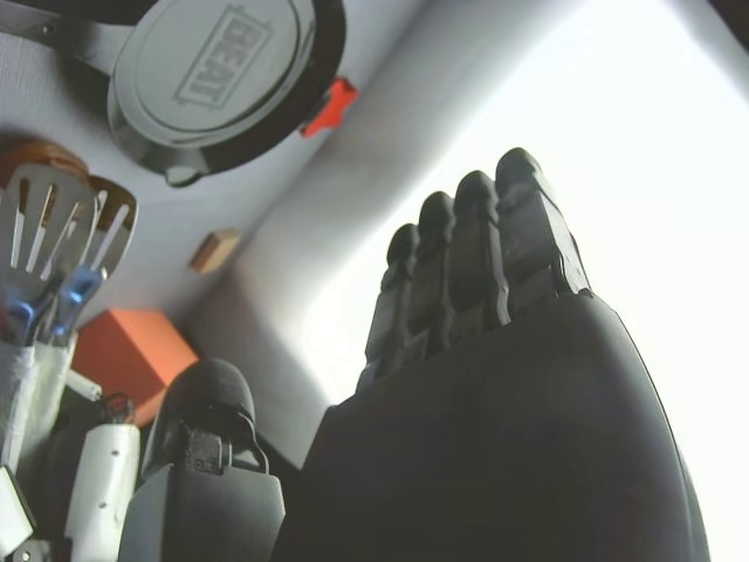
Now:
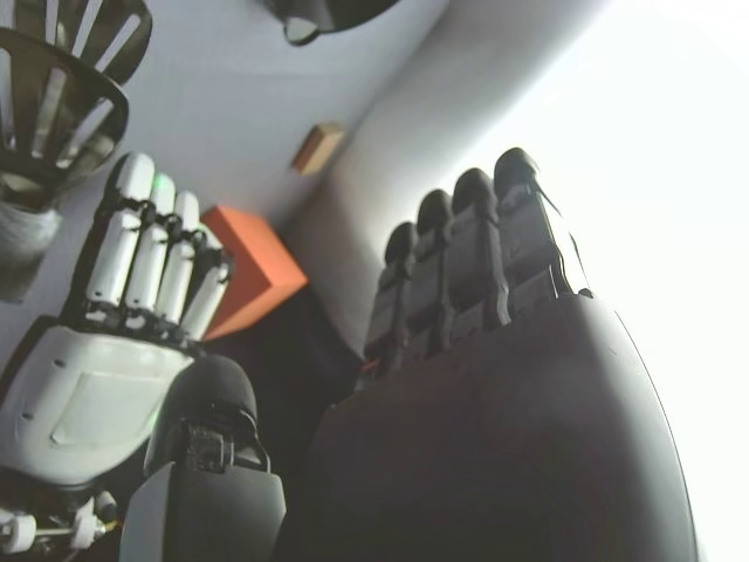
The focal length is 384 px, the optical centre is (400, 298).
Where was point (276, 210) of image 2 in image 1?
[175, 305]
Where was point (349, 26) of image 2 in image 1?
[232, 166]
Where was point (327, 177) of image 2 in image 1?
[228, 272]
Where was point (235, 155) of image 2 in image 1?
[127, 265]
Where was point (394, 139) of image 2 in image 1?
[292, 240]
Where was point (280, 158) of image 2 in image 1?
[176, 262]
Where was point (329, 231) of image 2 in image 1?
[233, 319]
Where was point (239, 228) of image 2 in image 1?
[132, 330]
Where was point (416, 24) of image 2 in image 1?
[301, 152]
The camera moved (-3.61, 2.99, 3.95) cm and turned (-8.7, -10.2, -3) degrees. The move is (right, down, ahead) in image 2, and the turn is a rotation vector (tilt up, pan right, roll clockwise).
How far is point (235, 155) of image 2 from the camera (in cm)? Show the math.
Match in image 1: (127, 265)
Lens distortion: small
With the camera's turn undone = (127, 265) rotated by (8.7, 10.2, 3) degrees = (217, 200)
Disparity in y = 200 - 155 = 45 px
Pixels from centre = 200 - 298 = -98 px
Depth = (focal length * move down - pixels from centre * move ahead) / disparity = (384 * 2.99 - (-98) * 3.95) / 45 = (1148.16 - (-387.1)) / 45 = 1535.26 / 45 = 34.1 cm
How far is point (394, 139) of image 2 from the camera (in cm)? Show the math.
Match in image 1: (292, 240)
Lens distortion: small
With the camera's turn undone = (292, 240) rotated by (8.7, 10.2, 3) degrees = (365, 177)
Disparity in y = 177 - 139 = 38 px
Pixels from centre = 177 - 298 = -121 px
Depth = (focal length * move down - pixels from centre * move ahead) / disparity = (384 * 2.99 - (-121) * 3.95) / 38 = (1148.16 - (-477.95)) / 38 = 1626.11 / 38 = 42.8 cm
